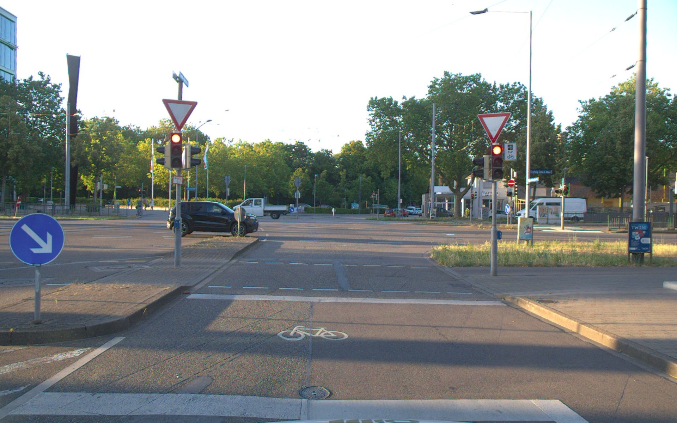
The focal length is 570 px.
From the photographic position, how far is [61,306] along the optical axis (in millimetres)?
7072

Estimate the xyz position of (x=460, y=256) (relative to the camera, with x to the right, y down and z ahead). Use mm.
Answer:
(3613, 1439, 17617)

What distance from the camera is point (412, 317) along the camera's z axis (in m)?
8.40

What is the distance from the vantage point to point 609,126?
62.5 m

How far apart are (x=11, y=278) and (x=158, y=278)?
327cm

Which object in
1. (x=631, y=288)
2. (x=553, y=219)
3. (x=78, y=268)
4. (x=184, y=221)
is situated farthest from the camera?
(x=553, y=219)

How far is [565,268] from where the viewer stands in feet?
51.3

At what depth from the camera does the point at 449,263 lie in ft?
54.6

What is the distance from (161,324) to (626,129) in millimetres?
61399

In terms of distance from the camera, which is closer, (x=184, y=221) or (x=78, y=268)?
(x=78, y=268)

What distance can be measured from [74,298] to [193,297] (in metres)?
1.89

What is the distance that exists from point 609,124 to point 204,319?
63.7 m

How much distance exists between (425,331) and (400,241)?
18.2 m

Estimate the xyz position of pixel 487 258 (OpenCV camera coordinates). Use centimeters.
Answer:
(431, 146, 1718)

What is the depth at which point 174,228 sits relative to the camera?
25.5 m

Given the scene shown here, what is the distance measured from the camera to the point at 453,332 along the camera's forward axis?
7471 millimetres

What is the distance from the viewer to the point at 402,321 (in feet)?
26.5

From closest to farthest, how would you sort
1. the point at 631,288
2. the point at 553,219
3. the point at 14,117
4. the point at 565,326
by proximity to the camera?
1. the point at 565,326
2. the point at 631,288
3. the point at 553,219
4. the point at 14,117

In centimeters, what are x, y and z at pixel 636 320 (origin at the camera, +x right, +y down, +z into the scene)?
(401, 147, 779)

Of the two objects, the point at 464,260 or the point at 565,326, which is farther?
the point at 464,260

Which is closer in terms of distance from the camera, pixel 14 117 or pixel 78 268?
pixel 78 268

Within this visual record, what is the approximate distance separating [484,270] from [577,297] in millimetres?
5189

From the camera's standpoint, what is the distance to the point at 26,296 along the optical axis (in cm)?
966
